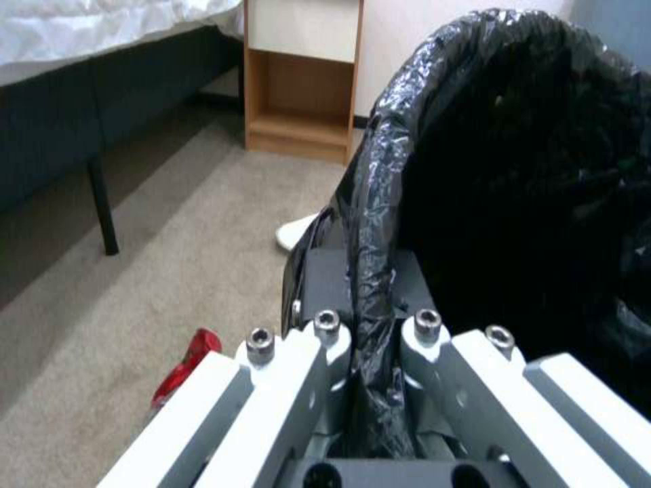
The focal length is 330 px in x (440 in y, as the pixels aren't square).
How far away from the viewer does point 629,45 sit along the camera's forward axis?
1192mm

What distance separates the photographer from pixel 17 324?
0.580m

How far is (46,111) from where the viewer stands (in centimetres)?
51.5

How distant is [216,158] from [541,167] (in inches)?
43.65

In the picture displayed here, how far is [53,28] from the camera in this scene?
1.507ft

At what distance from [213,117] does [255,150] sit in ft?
1.114

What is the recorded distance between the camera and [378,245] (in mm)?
95

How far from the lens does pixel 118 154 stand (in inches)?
42.80

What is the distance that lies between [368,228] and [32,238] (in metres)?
0.936

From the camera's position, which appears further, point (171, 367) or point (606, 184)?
point (171, 367)

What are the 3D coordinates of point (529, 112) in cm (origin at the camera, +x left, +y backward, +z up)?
(-10.4, -16.5, 4.9)

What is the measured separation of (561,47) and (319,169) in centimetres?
106.6

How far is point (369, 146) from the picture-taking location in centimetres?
10.8

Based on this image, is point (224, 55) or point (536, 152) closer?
point (536, 152)

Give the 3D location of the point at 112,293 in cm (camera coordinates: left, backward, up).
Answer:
(42.7, -66.0, -7.7)

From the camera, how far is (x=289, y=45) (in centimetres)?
110.3

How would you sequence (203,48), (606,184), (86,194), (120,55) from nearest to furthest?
1. (606,184)
2. (120,55)
3. (86,194)
4. (203,48)

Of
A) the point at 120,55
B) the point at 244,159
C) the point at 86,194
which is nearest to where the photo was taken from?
the point at 120,55

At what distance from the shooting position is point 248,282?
73.1 centimetres

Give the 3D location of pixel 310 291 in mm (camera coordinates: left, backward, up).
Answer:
(4, -101, -11)

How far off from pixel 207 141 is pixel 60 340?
79.9 centimetres

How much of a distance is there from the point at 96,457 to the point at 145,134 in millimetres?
1010

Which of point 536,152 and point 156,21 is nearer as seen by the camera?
point 536,152
